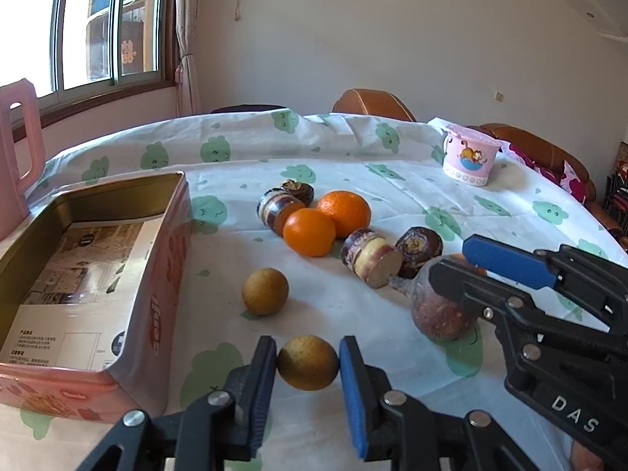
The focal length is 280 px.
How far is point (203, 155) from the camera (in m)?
0.36
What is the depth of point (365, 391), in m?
0.08
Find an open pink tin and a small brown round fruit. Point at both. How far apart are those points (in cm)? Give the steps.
Open pink tin: pixel (167, 253), depth ≈ 16.0 cm
Small brown round fruit: pixel (308, 366), depth ≈ 11.1 cm
Difference across the image ≈ 10.1 cm
Depth difference = 16.0 - 11.1 = 4.9 cm
Distance = √(difference across the image² + depth difference²) = √(10.1² + 4.9²) = 11.2 cm
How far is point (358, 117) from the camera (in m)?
0.44
